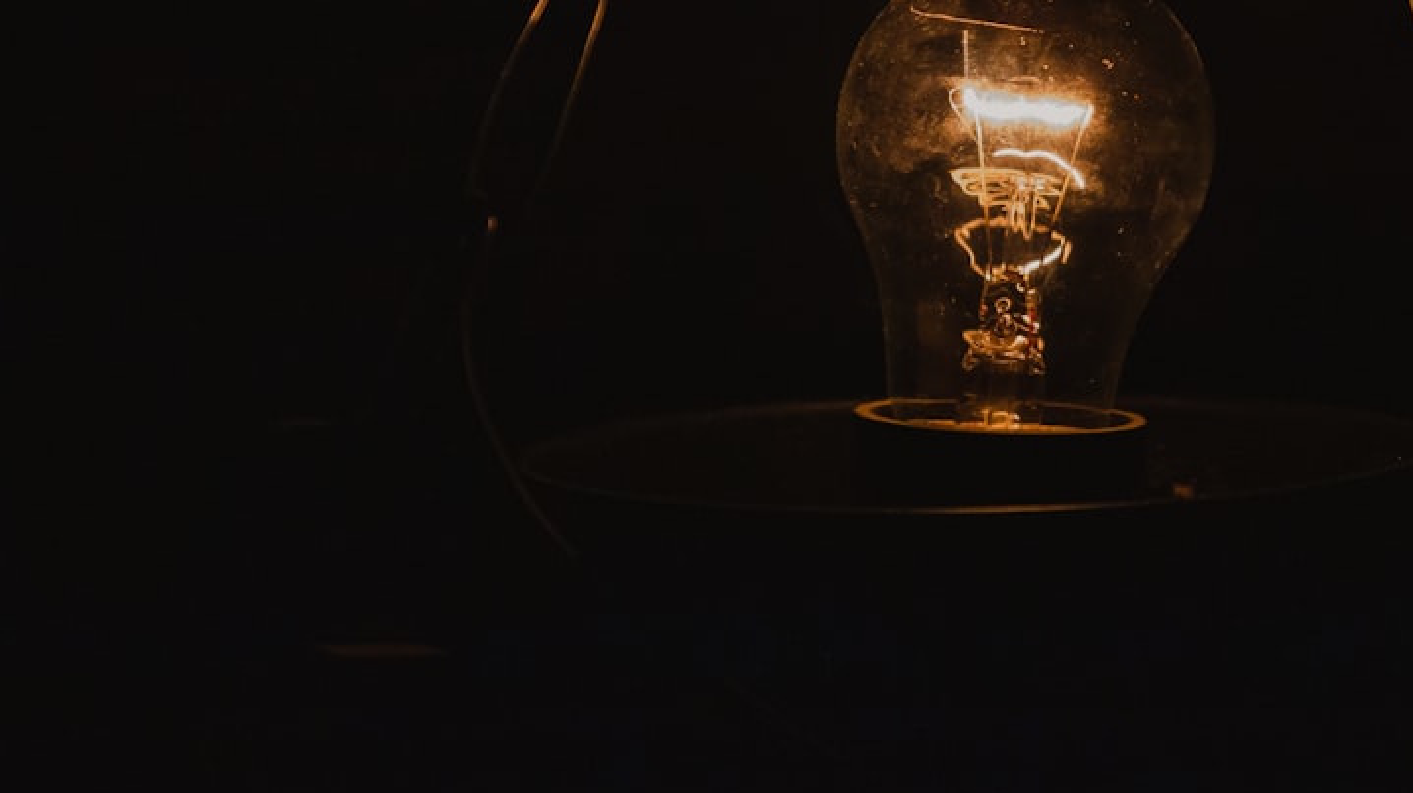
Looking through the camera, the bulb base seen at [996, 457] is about 18 inches away.
